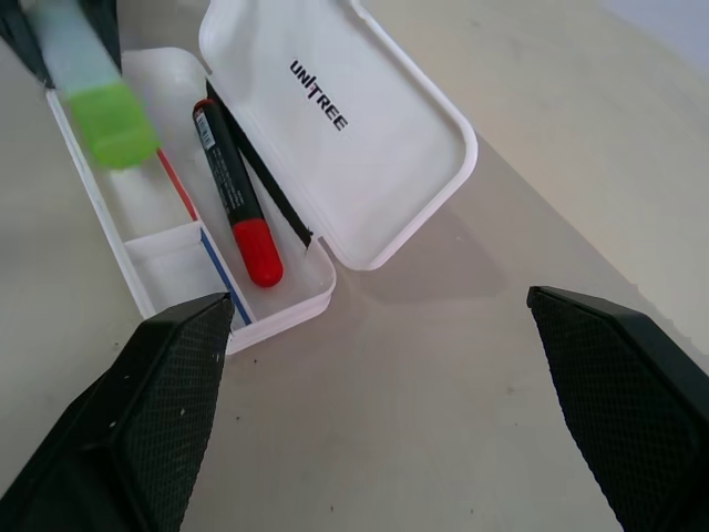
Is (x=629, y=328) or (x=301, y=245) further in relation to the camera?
(x=301, y=245)

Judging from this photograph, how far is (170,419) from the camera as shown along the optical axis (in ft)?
0.22

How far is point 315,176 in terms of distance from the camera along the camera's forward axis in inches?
8.82

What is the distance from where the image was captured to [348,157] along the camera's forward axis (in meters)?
0.21

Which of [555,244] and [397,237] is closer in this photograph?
[397,237]

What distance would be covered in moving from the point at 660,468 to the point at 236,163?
0.714 ft

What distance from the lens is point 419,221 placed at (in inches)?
7.24

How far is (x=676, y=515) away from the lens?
59 millimetres

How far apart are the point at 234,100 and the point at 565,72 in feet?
1.12

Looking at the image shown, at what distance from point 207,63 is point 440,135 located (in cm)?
17.1

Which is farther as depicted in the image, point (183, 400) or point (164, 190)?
point (164, 190)

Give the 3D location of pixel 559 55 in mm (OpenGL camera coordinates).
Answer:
(218, 215, -442)

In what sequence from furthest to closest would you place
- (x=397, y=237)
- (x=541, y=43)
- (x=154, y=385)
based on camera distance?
(x=541, y=43) > (x=397, y=237) > (x=154, y=385)

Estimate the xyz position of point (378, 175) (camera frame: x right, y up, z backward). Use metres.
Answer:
(0.014, 0.041, -0.198)

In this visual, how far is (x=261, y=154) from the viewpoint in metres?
0.24

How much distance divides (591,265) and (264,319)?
0.22m

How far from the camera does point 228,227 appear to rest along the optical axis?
232 millimetres

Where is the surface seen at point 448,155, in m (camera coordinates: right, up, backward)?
(0.040, 0.044, -0.175)

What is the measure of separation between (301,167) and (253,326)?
3.56 inches

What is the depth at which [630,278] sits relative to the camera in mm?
288

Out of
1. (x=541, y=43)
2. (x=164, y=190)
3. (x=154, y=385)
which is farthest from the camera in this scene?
(x=541, y=43)

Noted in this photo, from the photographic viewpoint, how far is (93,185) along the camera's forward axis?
8.06 inches

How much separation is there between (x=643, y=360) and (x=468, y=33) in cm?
44.2
